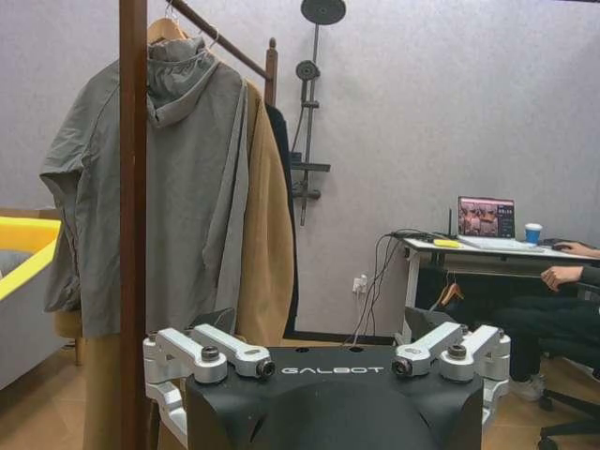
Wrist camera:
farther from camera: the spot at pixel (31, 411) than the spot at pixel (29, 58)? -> No.
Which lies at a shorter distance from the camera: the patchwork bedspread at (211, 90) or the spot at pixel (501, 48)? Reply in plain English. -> This image doesn't seem to have a patchwork bedspread in it.
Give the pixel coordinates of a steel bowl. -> This image doesn't seem to have a steel bowl in it.
